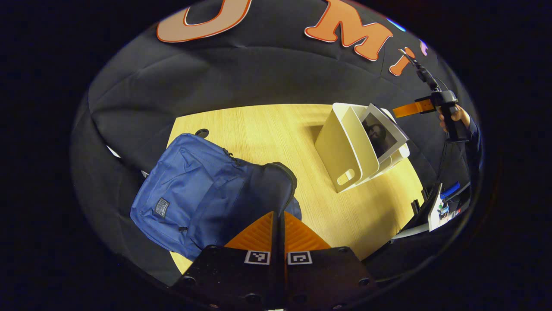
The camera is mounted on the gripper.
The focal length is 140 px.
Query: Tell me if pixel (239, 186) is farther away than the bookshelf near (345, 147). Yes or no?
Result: no
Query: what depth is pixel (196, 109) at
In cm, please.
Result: Roughly 49.2 centimetres from the viewpoint.
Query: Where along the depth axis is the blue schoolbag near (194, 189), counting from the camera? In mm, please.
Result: The camera is 253 millimetres from the blue schoolbag near (194, 189).
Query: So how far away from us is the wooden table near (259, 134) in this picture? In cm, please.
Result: About 50.1 centimetres.
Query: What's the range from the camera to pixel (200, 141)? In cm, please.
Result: The camera is 30.2 centimetres from pixel (200, 141).
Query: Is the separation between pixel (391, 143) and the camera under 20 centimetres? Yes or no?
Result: no
